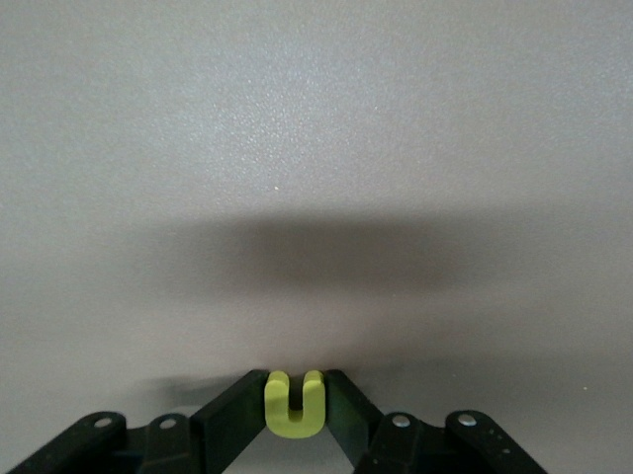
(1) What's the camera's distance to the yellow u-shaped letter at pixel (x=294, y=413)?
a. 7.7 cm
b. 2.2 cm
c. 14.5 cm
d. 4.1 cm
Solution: c. 14.5 cm
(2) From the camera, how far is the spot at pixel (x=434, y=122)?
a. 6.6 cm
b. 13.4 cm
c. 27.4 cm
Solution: b. 13.4 cm
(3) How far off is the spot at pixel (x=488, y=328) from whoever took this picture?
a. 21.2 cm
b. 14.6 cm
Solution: b. 14.6 cm
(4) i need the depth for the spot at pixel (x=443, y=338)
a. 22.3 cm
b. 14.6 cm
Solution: b. 14.6 cm
